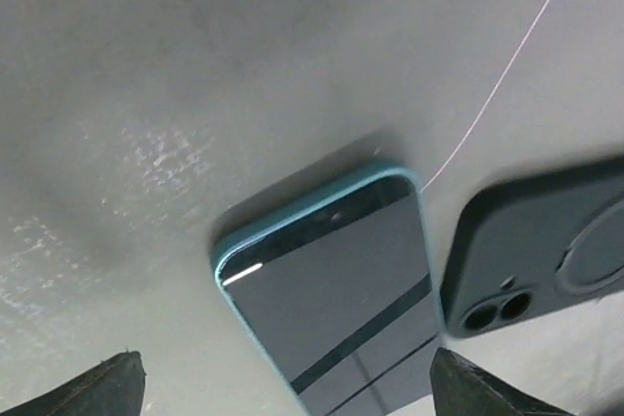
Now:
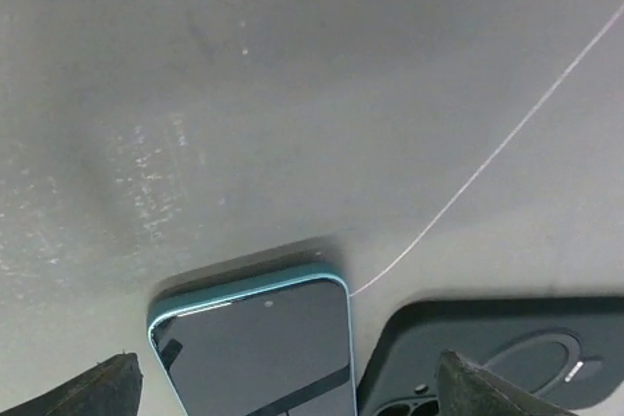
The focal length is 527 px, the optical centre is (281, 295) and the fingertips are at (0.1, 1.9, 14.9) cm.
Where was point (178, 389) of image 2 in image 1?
[258, 335]
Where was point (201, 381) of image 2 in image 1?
[280, 321]
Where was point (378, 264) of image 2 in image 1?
[443, 150]
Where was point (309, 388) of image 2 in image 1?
[392, 307]
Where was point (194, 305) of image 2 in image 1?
[258, 235]
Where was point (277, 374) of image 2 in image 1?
[356, 298]
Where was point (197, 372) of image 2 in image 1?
[274, 311]
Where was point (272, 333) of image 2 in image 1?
[344, 251]
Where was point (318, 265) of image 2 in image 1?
[378, 164]
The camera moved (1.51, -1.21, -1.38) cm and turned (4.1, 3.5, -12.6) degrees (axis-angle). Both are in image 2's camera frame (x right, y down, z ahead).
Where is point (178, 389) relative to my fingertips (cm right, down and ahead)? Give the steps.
In image 1: (258, 335)
Lens distortion: small
With the camera's turn undone = (258, 335) rotated by (-4.1, -3.5, 12.6) degrees = (213, 364)
Shift in x = 213 − 178 = 35 px
Pixels from centre = 213 − 281 = -68 px
Depth = (focal length × move right − pixels from centre × move ahead) ÷ shift = (527 × 1.51 − (-68) × (-1.38)) ÷ 35 = (795.77 − 93.84) ÷ 35 = 701.93 ÷ 35 = 20.1 cm
Right of the camera = (x − centre x) × depth ÷ focal length = (178 − 281) × 20.1 ÷ 527 = -3.9 cm
Down from the camera = (y − centre y) × depth ÷ focal length = (389 − 295) × 20.1 ÷ 527 = 3.6 cm
From the fingertips = (right, down, depth) − fingertips = (-3.9, 3.6, 20.1) − (0.1, 1.9, 14.9) = (-4.0, 1.7, 5.2) cm
Between the fingers? no
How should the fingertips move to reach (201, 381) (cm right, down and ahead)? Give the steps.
In image 1: (280, 321)
Lens distortion: small
With the camera's turn undone = (280, 321) rotated by (-4.1, -3.5, 12.6) degrees = (238, 354)
Shift in x = 238 − 201 = 37 px
Pixels from centre = 238 − 281 = -43 px
Depth = (focal length × move right − pixels from centre × move ahead) ÷ shift = (527 × 1.51 − (-43) × (-1.38)) ÷ 37 = (795.77 − 59.34) ÷ 37 = 736.43 ÷ 37 = 19.9 cm
Right of the camera = (x − centre x) × depth ÷ focal length = (201 − 281) × 19.9 ÷ 527 = -3.0 cm
Down from the camera = (y − centre y) × depth ÷ focal length = (381 − 295) × 19.9 ÷ 527 = 3.2 cm
From the fingertips = (right, down, depth) − fingertips = (-3.0, 3.2, 19.9) − (0.1, 1.9, 14.9) = (-3.1, 1.3, 5.0) cm
Between the fingers? no
